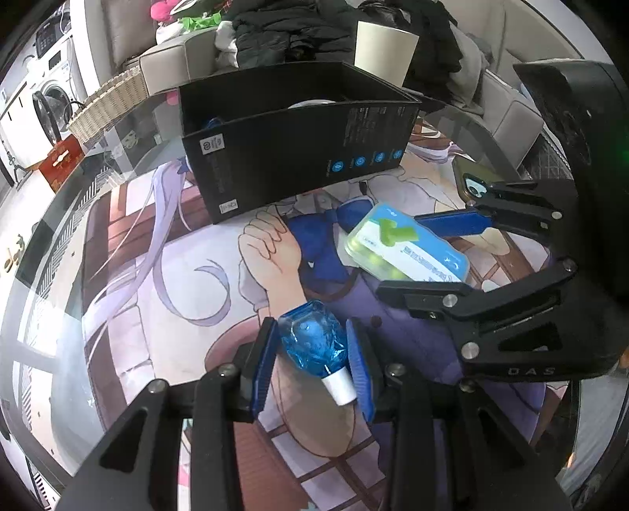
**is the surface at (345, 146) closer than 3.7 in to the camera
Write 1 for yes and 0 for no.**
0

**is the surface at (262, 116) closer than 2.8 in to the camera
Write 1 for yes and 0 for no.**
0

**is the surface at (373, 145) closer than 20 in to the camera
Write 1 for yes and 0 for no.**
1

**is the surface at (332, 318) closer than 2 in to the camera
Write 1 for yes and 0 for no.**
0

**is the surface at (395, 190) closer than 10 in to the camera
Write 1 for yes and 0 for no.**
1

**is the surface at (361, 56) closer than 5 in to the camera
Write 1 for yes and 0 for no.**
0

